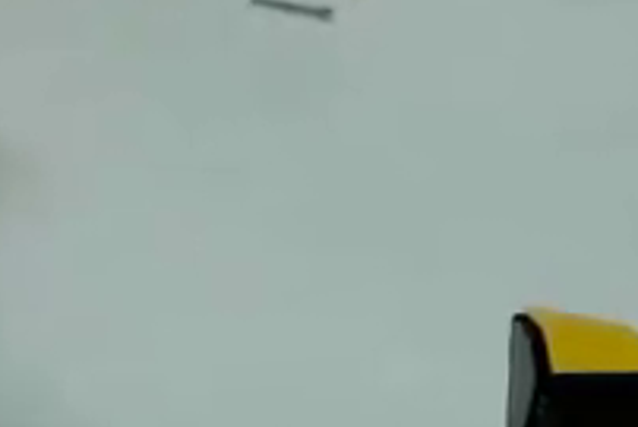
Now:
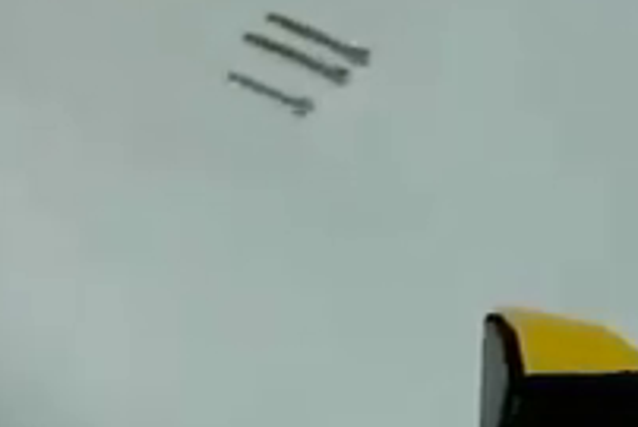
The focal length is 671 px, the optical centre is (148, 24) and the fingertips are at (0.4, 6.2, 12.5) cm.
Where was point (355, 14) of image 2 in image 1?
out of view
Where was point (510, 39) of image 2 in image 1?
out of view
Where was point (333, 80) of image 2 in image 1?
out of view
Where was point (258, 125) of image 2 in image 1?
[284, 38]
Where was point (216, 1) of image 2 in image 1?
out of view
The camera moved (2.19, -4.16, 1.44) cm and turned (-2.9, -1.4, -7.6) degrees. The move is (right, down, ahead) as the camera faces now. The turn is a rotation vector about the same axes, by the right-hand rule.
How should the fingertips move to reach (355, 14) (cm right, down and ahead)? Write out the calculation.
In image 1: out of view, so can't triangulate
Estimated depth ≈ 30.5 cm
Right of the camera ≈ 9.7 cm
Down from the camera ≈ -0.5 cm
From the fingertips = (right, down, depth) - fingertips = (9.7, -0.5, 30.5) - (0.4, 6.2, 12.5) = (9.3, -6.7, 18.0) cm
Would the fingertips close on that exact spot? no
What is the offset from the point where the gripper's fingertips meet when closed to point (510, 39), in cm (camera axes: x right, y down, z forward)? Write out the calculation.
In image 1: out of view, so can't triangulate
Estimated depth ≈ 27.6 cm
Right of the camera ≈ 16.6 cm
Down from the camera ≈ 0.7 cm
From the fingertips = (right, down, depth) - fingertips = (16.6, 0.7, 27.6) - (0.4, 6.2, 12.5) = (16.2, -5.5, 15.1) cm
Would the fingertips close on that exact spot? no
